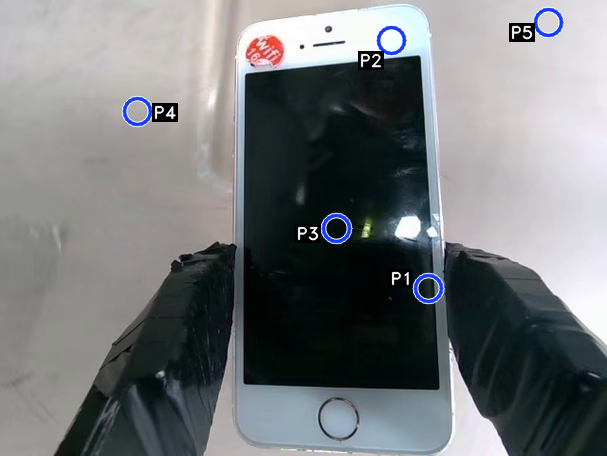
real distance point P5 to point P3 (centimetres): 12
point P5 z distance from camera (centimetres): 14
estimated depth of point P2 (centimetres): 10
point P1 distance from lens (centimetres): 9
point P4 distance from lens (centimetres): 12
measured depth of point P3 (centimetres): 10
